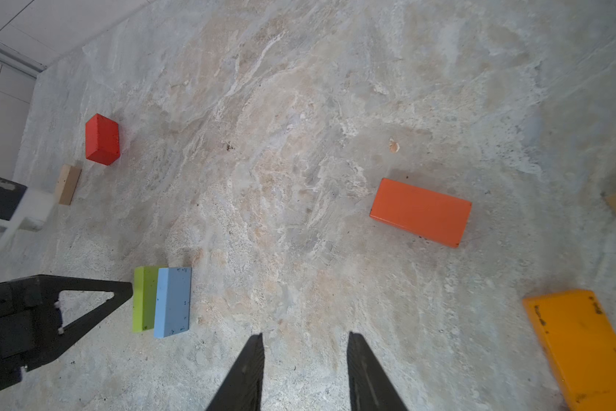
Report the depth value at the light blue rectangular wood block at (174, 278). The camera is 249mm from the light blue rectangular wood block at (174, 278).
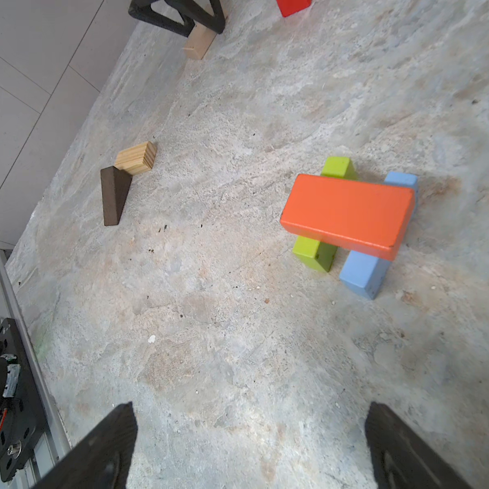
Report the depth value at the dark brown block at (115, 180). The camera is 325mm from the dark brown block at (115, 180).
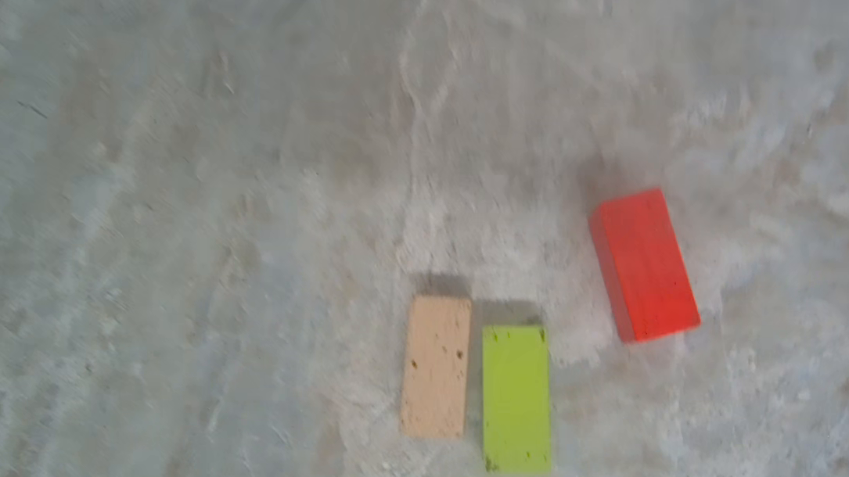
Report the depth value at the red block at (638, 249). The camera is 231mm from the red block at (638, 249).
